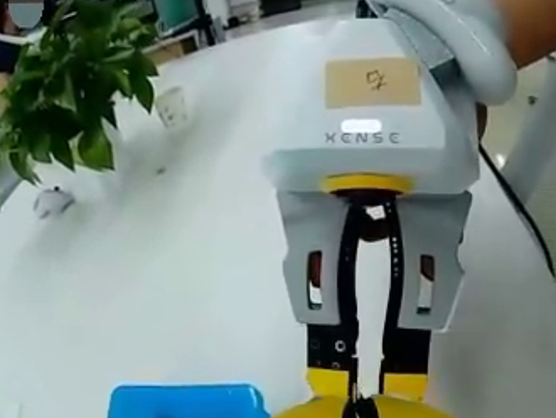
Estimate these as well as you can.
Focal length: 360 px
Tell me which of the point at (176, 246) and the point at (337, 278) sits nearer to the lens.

point at (337, 278)

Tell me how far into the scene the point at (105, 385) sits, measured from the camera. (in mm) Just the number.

291

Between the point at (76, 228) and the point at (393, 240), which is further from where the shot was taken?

point at (76, 228)

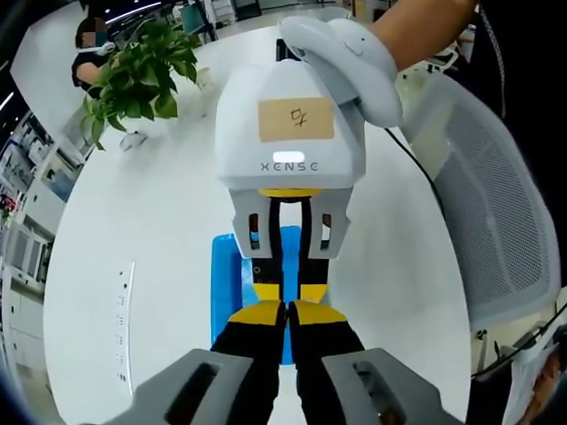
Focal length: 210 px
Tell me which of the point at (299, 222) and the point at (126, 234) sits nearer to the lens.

point at (299, 222)

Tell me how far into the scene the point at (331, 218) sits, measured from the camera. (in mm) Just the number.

146

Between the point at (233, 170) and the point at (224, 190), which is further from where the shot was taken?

point at (224, 190)

